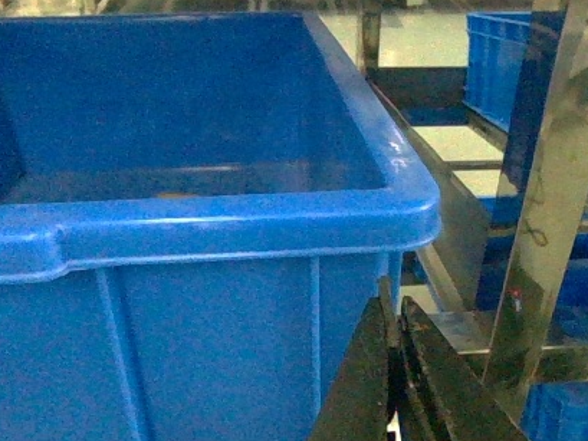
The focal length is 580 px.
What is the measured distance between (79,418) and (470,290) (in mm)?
346

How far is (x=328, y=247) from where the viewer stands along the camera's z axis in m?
0.19

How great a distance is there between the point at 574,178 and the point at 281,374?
0.644ft

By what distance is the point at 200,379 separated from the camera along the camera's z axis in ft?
0.73

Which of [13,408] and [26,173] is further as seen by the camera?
[26,173]

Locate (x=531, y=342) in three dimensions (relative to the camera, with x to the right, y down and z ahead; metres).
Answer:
(0.157, 0.081, 0.380)

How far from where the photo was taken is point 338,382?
0.08 metres

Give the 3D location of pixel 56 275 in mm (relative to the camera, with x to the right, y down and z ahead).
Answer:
(-71, 16, 182)

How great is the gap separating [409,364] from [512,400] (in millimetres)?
358

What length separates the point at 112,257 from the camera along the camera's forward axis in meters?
0.18

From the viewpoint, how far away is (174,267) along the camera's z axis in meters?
0.20

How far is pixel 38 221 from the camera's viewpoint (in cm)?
18.1

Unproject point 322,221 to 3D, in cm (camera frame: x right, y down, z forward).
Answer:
(0.9, 0.0, 18.4)

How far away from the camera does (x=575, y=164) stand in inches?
11.90

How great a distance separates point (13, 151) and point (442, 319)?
497 mm

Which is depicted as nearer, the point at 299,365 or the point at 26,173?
the point at 299,365

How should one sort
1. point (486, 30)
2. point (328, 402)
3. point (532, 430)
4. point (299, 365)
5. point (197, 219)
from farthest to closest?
point (486, 30), point (532, 430), point (299, 365), point (197, 219), point (328, 402)

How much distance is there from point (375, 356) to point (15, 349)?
164mm

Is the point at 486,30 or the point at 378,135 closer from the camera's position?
the point at 378,135

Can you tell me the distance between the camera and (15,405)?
8.66 inches

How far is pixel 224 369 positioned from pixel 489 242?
0.22 meters

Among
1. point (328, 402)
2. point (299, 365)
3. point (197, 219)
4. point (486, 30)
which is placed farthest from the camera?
point (486, 30)

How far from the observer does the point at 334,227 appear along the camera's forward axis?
0.607 ft
